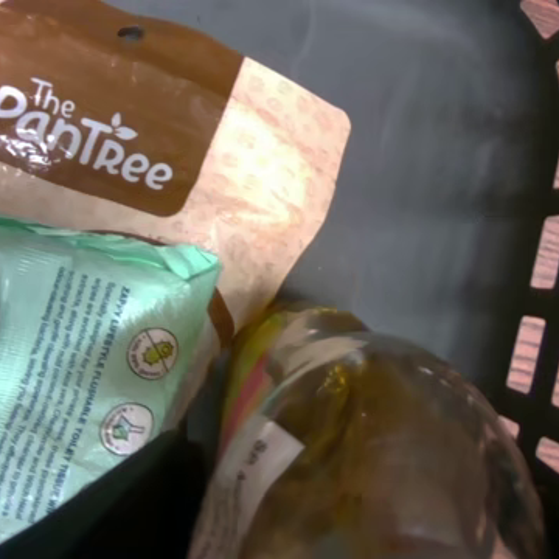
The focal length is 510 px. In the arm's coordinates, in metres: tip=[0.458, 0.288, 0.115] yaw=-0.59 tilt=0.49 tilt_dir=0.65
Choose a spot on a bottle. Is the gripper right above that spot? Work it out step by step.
Bottle: at (373, 468)
Where the gripper would land: (333, 458)
Gap right in the image: about 0.003 m
Gap up in the image: about 0.007 m
Image right, in the arm's axes = (cos(yaw), sin(yaw)) = (cos(-0.59), sin(-0.59)) = (0.831, -0.556)
Image up, in the arm's axes = (-sin(yaw), cos(yaw)) = (0.556, 0.831)
Move = gap right * image right + gap up * image up = 0.003 * (0.831, -0.556) + 0.007 * (0.556, 0.831) = (0.006, 0.004) m
New position = tip + move = (0.458, 0.288) + (0.006, 0.004) = (0.464, 0.292) m
Length of the move = sqrt(0.006^2 + 0.004^2) = 0.007 m
Lined up (within 0.02 m)? 0.007 < 0.02, so yes
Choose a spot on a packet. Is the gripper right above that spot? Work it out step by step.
Packet: at (28, 339)
Where the gripper would land: (333, 458)
Gap right in the image: about -0.065 m
Gap up in the image: about 0.020 m
Image right, in the arm's axes = (cos(yaw), sin(yaw)) = (cos(-0.59), sin(-0.59)) = (0.831, -0.556)
Image up, in the arm's axes = (-sin(yaw), cos(yaw)) = (0.556, 0.831)
Move = gap right * image right + gap up * image up = -0.065 * (0.831, -0.556) + 0.020 * (0.556, 0.831) = (-0.043, 0.053) m
New position = tip + move = (0.458, 0.288) + (-0.043, 0.053) = (0.415, 0.341) m
Length of the move = sqrt((-0.043)^2 + 0.053^2) = 0.068 m
Lined up (within 0.02 m)? 0.068 >= 0.02, so no
